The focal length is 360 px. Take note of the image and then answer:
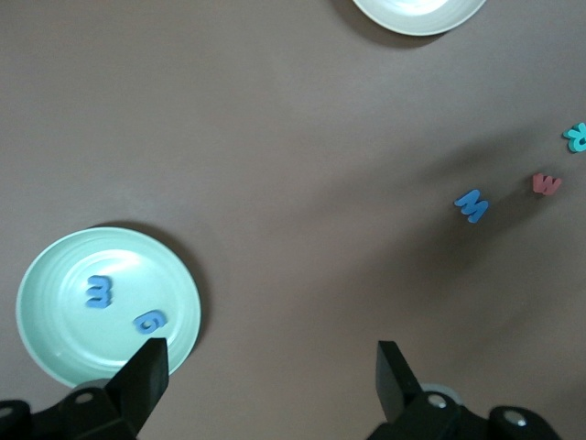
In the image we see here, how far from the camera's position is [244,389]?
0.46 m

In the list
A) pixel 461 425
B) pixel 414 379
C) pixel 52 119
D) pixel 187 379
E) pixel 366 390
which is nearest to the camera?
pixel 461 425

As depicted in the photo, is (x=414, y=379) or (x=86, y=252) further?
(x=86, y=252)

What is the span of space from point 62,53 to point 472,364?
0.64m

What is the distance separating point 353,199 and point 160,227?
0.775 ft

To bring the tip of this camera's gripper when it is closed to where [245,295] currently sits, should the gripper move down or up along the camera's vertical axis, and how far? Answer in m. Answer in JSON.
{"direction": "down", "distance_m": 0.027}

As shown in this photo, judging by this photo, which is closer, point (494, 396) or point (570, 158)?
point (570, 158)

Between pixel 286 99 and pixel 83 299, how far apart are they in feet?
1.10

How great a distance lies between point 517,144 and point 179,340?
19.50 inches

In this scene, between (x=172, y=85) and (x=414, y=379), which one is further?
(x=172, y=85)

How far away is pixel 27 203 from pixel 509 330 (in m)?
0.64

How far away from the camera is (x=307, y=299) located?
452 millimetres

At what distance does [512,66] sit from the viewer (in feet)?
1.45

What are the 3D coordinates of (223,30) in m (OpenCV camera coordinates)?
(-0.081, -0.218, 0.399)

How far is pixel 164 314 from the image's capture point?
1.404 ft

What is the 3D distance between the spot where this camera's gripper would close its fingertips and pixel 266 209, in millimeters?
280

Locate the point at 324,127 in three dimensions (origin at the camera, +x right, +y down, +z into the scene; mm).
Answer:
(35, -115, 426)

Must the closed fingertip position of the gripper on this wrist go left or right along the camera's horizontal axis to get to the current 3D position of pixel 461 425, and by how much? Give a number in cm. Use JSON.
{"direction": "right", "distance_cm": 5.7}

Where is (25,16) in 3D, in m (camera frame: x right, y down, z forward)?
(-0.288, -0.220, 0.376)

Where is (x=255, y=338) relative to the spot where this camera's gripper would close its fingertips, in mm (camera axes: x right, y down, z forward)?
(-42, 84, 287)

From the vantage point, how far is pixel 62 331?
16.38 inches

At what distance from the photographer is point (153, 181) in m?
0.41

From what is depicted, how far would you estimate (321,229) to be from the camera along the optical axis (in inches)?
17.42

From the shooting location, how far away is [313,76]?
1.367 ft

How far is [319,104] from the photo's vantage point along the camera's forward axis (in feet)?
1.38

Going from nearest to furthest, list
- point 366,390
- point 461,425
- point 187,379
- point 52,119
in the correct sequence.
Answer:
point 461,425 < point 52,119 < point 187,379 < point 366,390

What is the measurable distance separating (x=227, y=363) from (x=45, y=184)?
0.30 metres
